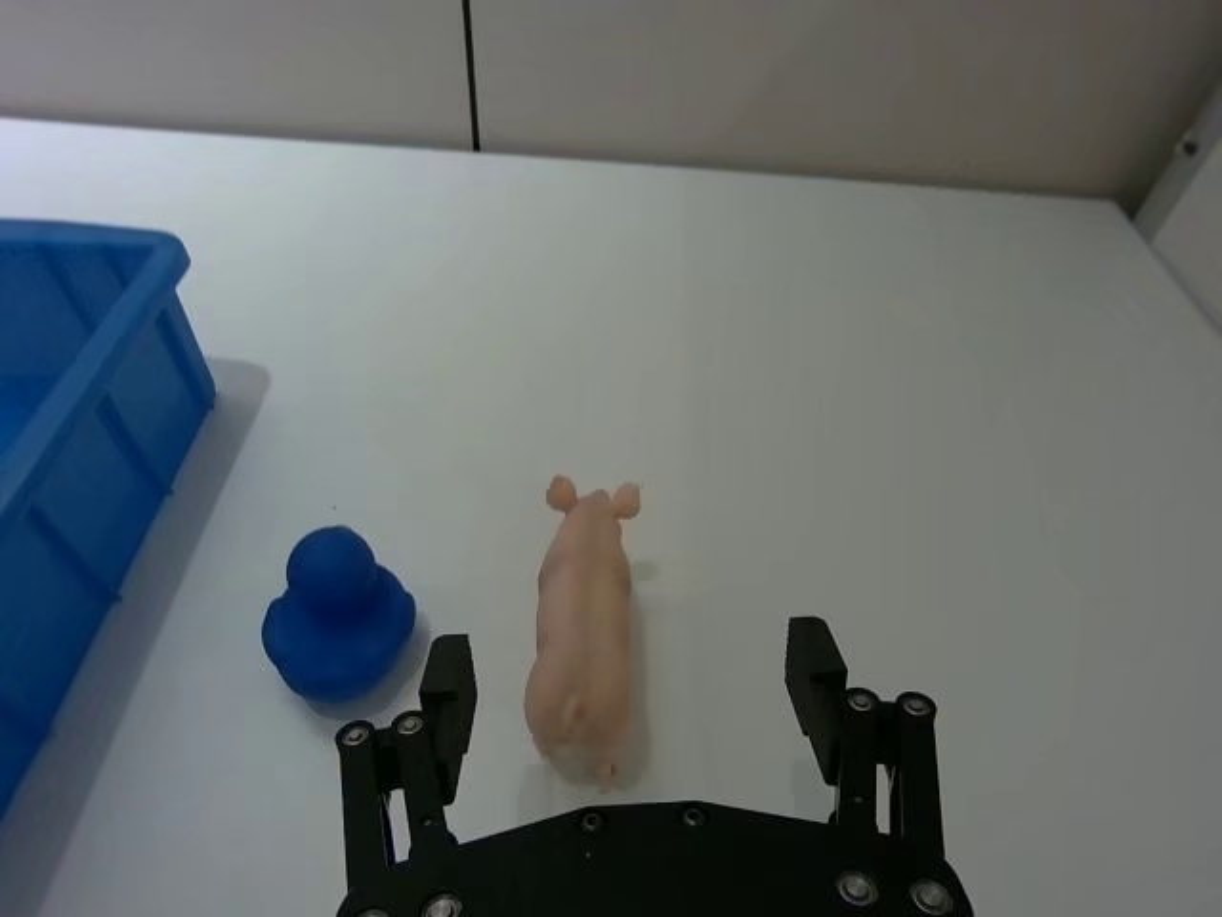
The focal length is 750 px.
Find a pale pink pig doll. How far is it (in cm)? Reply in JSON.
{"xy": [587, 633], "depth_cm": 22.7}
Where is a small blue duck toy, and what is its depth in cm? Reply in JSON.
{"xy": [338, 616], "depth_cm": 23.0}
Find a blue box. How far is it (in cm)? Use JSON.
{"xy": [77, 440], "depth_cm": 23.2}
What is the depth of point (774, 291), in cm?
40.7
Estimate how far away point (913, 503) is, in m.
0.314
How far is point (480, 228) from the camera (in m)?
0.428
